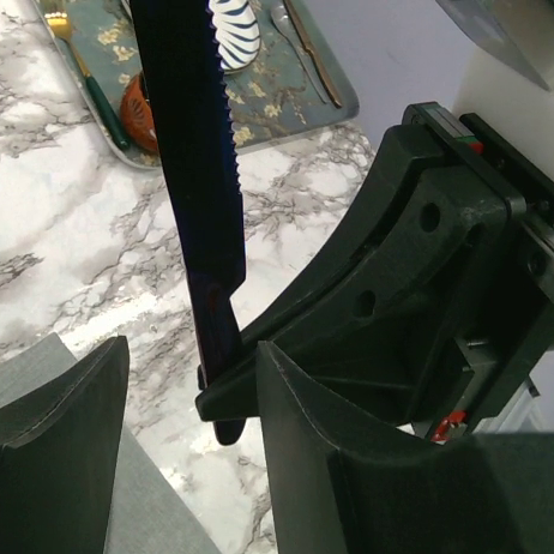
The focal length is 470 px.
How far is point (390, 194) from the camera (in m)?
0.140
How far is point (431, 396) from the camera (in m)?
0.162
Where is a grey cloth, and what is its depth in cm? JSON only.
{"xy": [155, 539], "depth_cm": 36.0}
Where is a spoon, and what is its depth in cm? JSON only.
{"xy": [281, 18], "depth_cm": 69.8}
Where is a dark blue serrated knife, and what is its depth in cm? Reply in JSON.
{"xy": [174, 29], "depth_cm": 9.9}
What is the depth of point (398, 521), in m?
0.043
